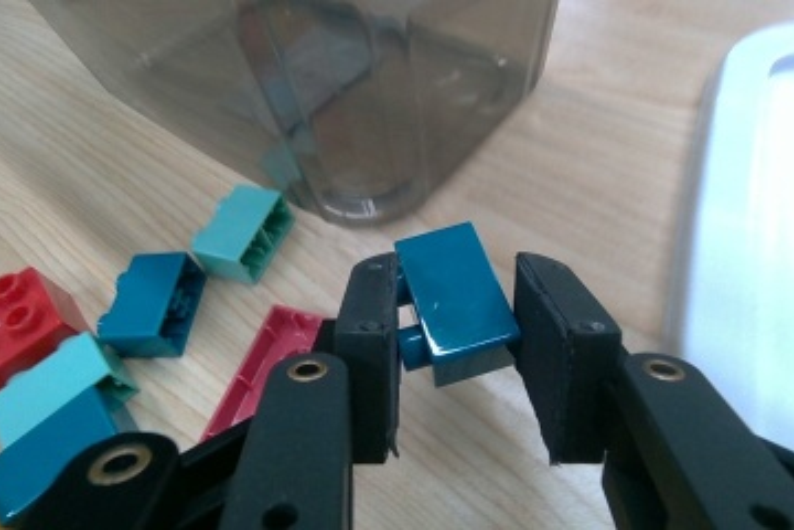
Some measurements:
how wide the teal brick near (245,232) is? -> roughly 2.3 cm
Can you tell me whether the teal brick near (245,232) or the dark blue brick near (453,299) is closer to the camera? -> the dark blue brick
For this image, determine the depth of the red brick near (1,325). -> roughly 14.7 cm
